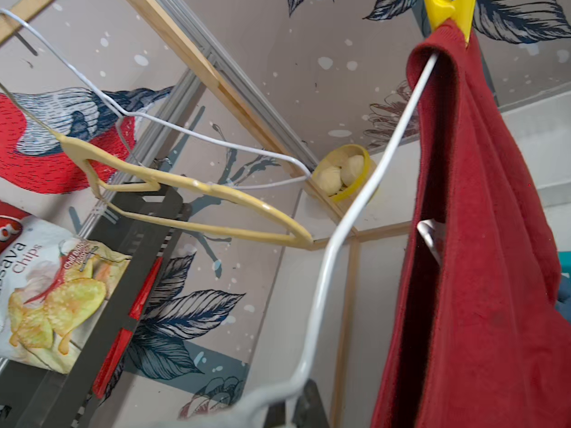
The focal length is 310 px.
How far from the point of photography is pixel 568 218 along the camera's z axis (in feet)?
1.454

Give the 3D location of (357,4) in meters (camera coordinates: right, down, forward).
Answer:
(0.140, -0.381, 0.606)

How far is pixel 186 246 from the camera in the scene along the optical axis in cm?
69.0

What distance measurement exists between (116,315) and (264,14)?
2.020 ft

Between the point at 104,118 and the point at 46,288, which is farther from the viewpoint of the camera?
the point at 104,118

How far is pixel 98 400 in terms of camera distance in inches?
14.91

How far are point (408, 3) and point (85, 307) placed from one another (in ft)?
2.320

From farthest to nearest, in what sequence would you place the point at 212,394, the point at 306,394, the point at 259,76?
the point at 259,76 > the point at 212,394 > the point at 306,394

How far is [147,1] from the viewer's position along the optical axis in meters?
0.359

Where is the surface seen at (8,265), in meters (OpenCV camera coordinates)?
(-0.354, 0.063, 0.394)

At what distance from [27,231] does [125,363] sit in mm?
276

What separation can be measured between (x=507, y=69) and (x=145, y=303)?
0.778 m

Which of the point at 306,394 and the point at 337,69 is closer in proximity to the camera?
the point at 306,394

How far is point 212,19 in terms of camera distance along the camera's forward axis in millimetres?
714

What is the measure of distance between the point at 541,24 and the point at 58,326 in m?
0.875

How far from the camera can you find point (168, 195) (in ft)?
1.560

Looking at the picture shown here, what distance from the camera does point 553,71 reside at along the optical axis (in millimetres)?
602

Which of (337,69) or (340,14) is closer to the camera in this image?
(340,14)

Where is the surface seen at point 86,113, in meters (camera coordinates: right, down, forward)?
(-0.367, -0.173, 0.576)

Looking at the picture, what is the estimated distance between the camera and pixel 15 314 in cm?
37.6

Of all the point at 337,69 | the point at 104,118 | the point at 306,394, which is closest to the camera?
the point at 306,394

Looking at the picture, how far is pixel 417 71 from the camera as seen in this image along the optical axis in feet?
0.507

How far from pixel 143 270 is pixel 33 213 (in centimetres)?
22.7
